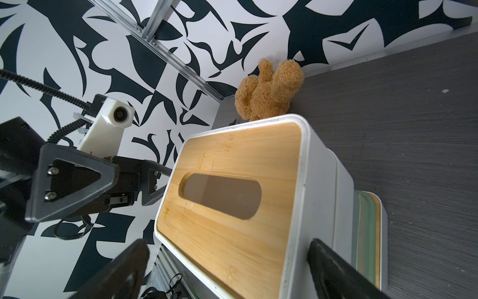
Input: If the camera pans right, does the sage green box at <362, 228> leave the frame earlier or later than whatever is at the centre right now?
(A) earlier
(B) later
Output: B
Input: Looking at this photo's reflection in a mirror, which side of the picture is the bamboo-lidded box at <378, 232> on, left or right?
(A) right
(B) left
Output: B
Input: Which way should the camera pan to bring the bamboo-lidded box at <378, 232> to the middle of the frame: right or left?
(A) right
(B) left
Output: A
